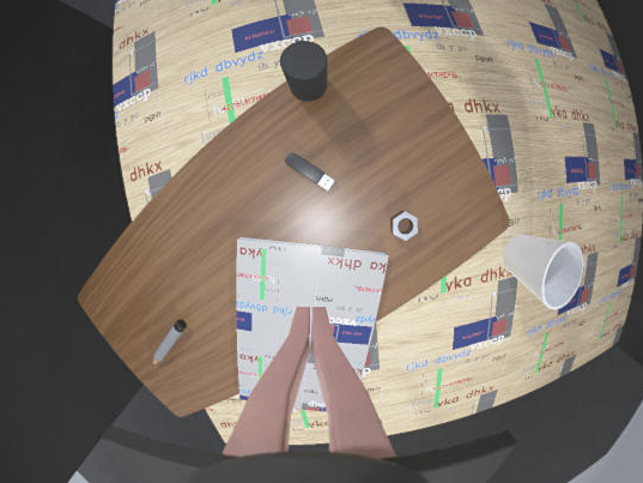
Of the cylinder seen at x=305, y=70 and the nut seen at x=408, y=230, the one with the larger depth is the nut.
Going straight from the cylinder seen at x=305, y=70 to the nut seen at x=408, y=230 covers 182 millimeters.
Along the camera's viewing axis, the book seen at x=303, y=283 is 280 millimeters out.
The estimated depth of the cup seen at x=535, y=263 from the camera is 212 millimeters.
